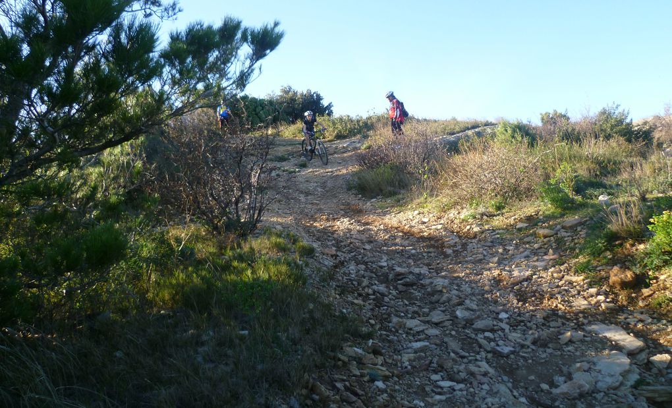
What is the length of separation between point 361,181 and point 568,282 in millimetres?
5967

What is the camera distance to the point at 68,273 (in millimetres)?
3434

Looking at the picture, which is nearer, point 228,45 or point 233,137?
point 228,45

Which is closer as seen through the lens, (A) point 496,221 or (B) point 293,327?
(B) point 293,327

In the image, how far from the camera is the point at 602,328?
3674 mm

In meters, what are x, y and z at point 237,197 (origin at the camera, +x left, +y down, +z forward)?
(1.20, -0.08, 5.45)

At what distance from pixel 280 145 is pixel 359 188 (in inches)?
298

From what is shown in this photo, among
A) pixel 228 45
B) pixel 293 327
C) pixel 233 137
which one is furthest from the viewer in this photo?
pixel 233 137

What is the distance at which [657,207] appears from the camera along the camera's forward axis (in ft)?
15.6

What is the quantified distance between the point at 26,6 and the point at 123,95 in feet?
2.47

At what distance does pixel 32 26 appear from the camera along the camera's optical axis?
271 centimetres

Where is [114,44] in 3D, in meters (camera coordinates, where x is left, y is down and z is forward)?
(1.48, -1.07, 3.00)

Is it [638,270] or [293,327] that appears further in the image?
[638,270]

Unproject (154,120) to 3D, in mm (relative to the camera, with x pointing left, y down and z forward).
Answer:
(1415, -652, 3477)

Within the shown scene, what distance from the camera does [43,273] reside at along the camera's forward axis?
108 inches

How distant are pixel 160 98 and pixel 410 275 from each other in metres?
3.27

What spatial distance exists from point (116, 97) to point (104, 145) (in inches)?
20.5

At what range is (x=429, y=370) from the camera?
3.39 m

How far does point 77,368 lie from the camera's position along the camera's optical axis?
2826 mm

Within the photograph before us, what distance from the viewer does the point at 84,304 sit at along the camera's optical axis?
3.42 meters

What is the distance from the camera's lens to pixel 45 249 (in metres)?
3.12

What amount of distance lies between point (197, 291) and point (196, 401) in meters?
1.31

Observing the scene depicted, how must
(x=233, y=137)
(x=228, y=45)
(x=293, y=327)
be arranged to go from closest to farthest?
(x=293, y=327) < (x=228, y=45) < (x=233, y=137)
